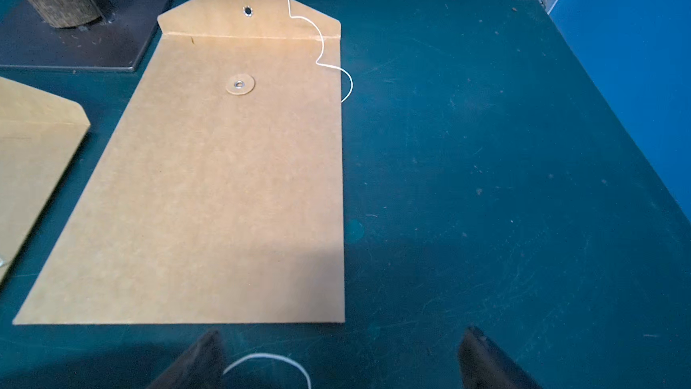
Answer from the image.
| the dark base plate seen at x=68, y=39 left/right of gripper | left |
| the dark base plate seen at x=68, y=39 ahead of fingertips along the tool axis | 21.6 centimetres |
